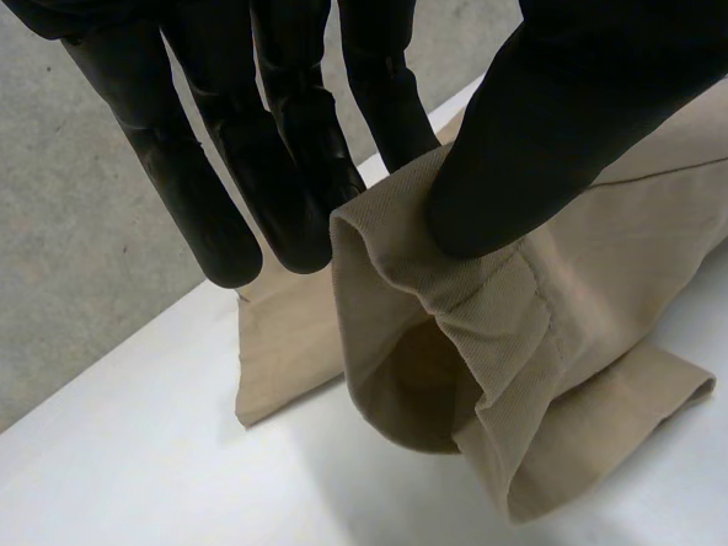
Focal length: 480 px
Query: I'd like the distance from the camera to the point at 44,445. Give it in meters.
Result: 0.519
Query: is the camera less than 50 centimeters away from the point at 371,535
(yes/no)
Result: yes
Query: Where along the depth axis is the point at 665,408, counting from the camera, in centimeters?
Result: 19.7
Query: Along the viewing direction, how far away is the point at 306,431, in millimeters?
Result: 313
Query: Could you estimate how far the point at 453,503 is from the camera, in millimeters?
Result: 222
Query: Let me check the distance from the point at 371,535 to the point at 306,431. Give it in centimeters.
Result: 9.6
